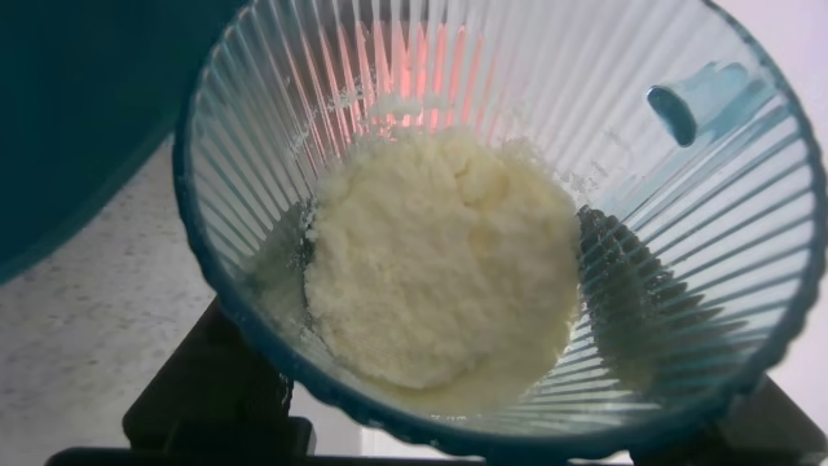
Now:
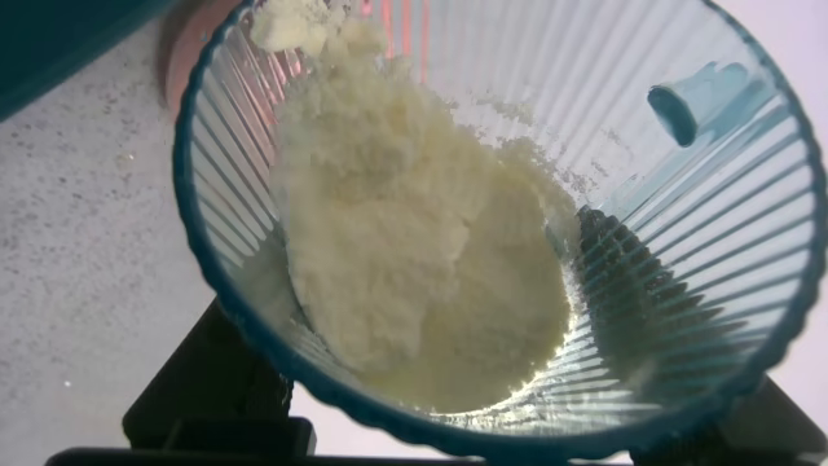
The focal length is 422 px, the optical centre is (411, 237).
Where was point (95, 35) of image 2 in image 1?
[165, 118]
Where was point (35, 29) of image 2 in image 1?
[123, 125]
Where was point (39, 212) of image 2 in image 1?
[188, 289]
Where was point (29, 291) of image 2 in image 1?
hidden
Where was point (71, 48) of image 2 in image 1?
[149, 133]
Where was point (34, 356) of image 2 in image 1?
hidden
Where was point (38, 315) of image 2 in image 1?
hidden
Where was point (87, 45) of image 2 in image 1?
[160, 128]
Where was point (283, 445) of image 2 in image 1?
on the gripper
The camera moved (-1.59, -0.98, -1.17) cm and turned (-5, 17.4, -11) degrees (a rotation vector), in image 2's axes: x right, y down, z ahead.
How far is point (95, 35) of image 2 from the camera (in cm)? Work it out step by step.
Match in image 1: (165, 118)
Lens distortion: small
With the camera's turn undone = (165, 118) rotated by (5, -17.4, 11) degrees = (-23, -37)
Shift in x = -23 - 95 = -118 px
Pixels from centre = -23 - 411 = -434 px
Depth = (focal length · move right - pixels from centre · move ahead) / shift = (422 · (-1.59) - (-434) · (-1.17)) / (-118) = (-670.98 - 507.78) / (-118) = -1178.76 / (-118) = 10.0 cm
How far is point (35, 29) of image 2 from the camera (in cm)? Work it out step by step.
Match in image 1: (123, 125)
Lens distortion: small
With the camera's turn undone = (123, 125) rotated by (5, -17.4, 11) degrees = (-96, -49)
Shift in x = -96 - 35 = -131 px
Pixels from centre = -96 - 411 = -507 px
Depth = (focal length · move right - pixels from centre · move ahead) / shift = (422 · (-1.59) - (-507) · (-1.17)) / (-131) = (-670.98 - 593.19) / (-131) = -1264.17 / (-131) = 9.7 cm
